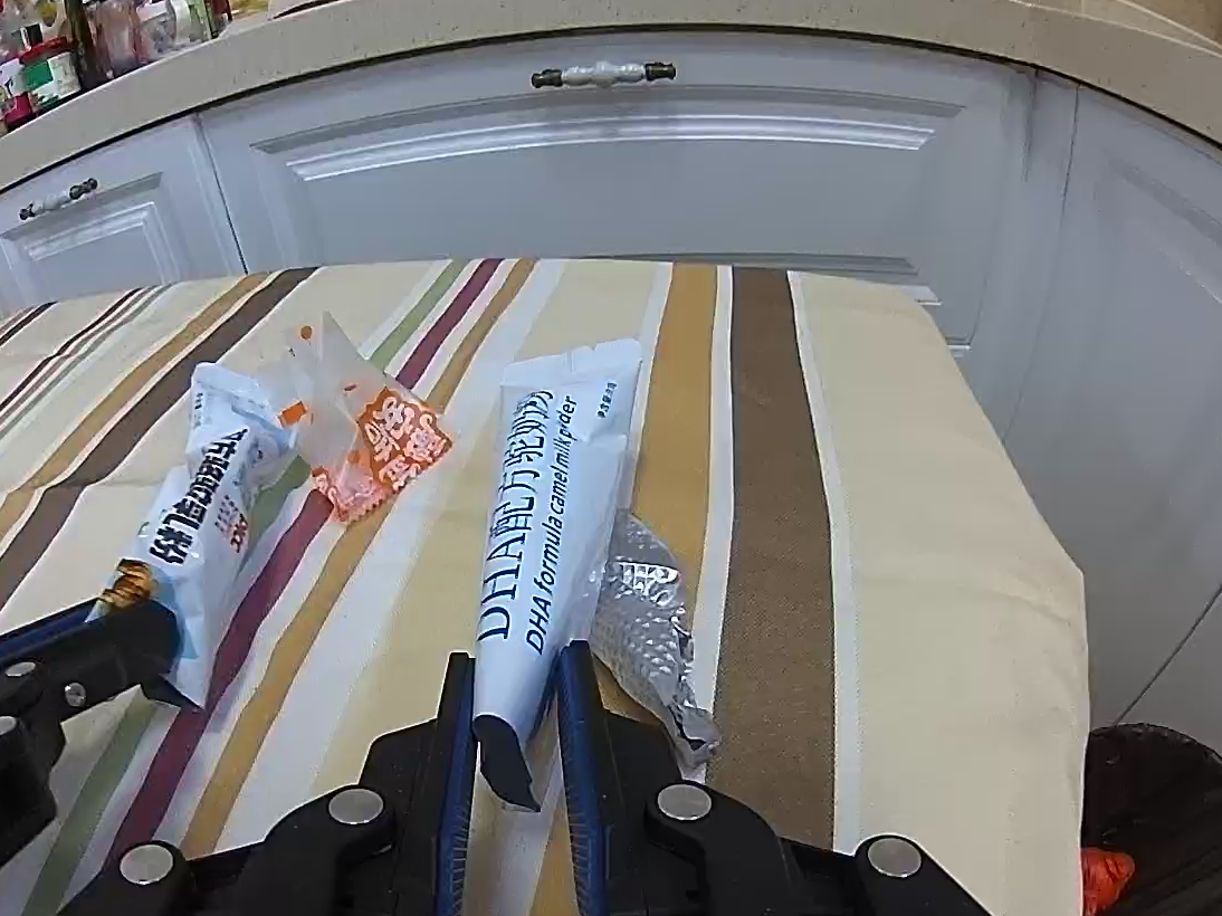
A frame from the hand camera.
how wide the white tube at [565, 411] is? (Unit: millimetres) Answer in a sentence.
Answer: From the image, the width of the white tube at [565, 411] is estimated at 26 mm.
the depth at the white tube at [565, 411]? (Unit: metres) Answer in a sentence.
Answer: Seen from the camera, the white tube at [565, 411] lies at a depth of 0.172 m.
